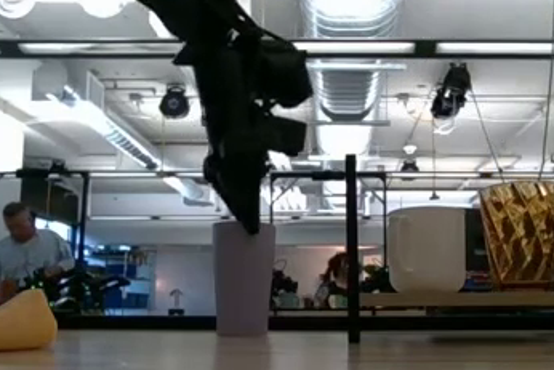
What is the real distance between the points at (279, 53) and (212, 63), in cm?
8.7
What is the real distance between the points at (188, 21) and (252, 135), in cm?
17.1
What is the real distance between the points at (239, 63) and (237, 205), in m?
0.159
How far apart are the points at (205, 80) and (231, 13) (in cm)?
7.8
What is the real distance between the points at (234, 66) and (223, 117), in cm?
6.0
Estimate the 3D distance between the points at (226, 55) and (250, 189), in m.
0.148
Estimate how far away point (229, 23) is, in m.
0.568
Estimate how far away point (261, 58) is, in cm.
59.7
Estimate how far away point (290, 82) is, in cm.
61.9
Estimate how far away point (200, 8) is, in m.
0.557
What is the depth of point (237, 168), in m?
0.553
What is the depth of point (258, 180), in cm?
57.5
